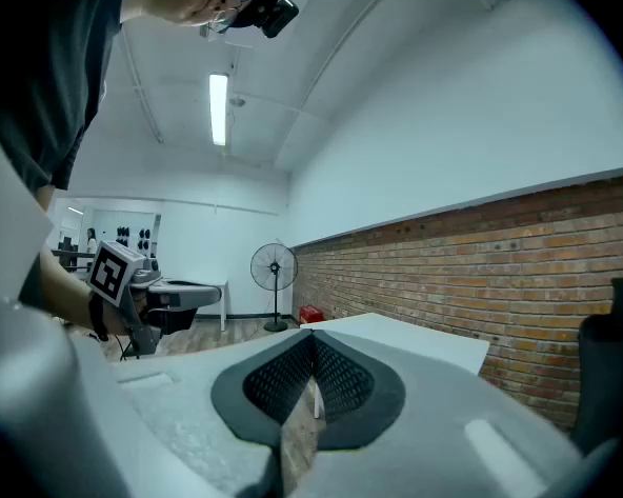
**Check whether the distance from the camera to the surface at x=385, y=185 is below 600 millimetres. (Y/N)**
N

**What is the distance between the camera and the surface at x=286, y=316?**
About 308.0 centimetres

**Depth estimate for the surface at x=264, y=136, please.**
About 235.3 centimetres

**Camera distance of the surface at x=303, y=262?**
About 272.5 centimetres

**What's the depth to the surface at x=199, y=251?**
About 257.2 centimetres

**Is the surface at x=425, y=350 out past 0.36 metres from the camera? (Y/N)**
Y

